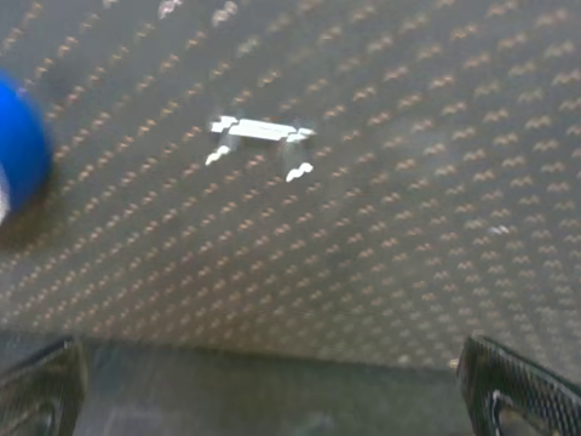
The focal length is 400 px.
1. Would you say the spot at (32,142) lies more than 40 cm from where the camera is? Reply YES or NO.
NO.
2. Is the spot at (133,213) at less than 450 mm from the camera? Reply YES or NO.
YES.
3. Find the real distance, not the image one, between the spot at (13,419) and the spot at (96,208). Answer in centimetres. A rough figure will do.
About 21 cm.
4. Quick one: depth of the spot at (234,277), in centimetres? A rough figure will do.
I'd say 30 cm.
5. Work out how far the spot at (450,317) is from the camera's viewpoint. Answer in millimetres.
I'd say 335 mm.
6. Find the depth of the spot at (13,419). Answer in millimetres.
It's about 68 mm away.
